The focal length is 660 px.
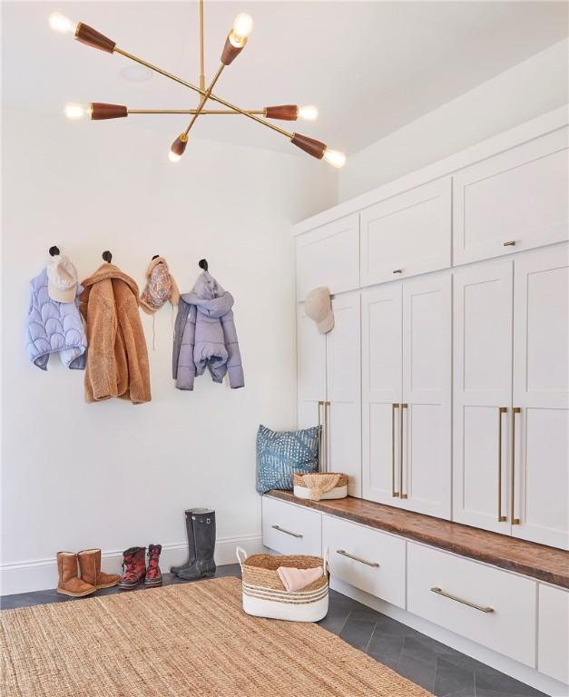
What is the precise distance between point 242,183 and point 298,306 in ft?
2.97

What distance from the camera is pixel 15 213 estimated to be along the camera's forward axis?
147 inches

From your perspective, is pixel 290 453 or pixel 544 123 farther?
pixel 290 453

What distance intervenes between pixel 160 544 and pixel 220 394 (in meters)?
1.00

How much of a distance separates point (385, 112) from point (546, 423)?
2.11 m

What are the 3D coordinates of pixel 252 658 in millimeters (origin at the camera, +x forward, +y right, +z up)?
(2562, -124, -1205)

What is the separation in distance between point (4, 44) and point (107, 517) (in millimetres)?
2565

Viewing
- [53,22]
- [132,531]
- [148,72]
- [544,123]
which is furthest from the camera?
[132,531]

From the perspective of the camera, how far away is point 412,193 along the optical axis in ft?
11.2

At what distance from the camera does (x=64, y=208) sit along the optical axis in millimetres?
3857

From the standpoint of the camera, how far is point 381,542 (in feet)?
10.4

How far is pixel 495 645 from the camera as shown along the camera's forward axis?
8.32 feet

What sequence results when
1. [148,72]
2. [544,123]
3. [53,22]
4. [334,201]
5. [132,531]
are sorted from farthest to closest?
1. [334,201]
2. [132,531]
3. [148,72]
4. [544,123]
5. [53,22]

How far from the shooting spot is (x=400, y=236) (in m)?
3.51

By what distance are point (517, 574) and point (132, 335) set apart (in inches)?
94.7

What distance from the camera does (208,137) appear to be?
13.9 ft

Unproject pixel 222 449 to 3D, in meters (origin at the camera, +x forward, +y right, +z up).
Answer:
(4.27, -0.40, -0.66)

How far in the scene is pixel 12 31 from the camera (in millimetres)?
2920

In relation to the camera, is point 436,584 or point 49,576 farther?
point 49,576

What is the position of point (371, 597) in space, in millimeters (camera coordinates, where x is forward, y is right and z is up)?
(3369, 446, -1274)

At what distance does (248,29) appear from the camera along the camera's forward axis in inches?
70.3

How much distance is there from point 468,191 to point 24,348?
8.24 ft

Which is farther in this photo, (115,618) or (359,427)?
(359,427)
